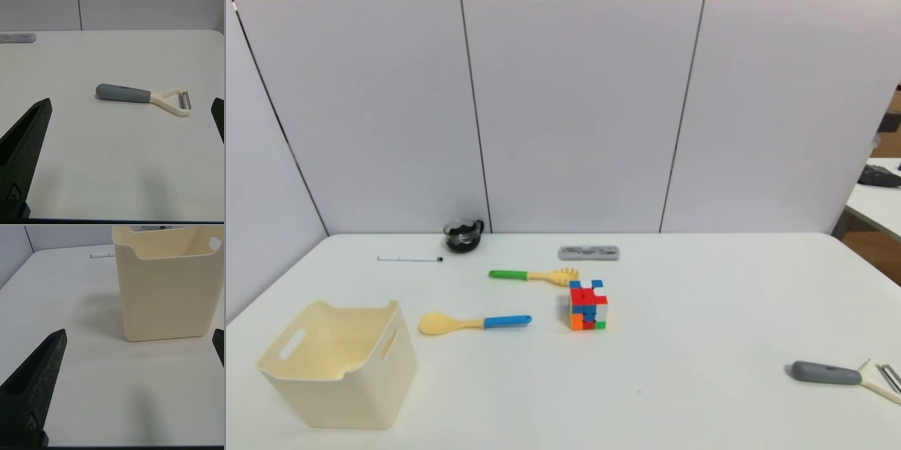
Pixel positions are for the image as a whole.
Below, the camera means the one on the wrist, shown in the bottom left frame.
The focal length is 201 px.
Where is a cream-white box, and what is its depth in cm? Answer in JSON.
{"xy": [170, 288], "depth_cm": 21.8}
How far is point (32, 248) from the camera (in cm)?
59.1
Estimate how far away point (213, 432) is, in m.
0.177
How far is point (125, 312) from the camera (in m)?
0.241
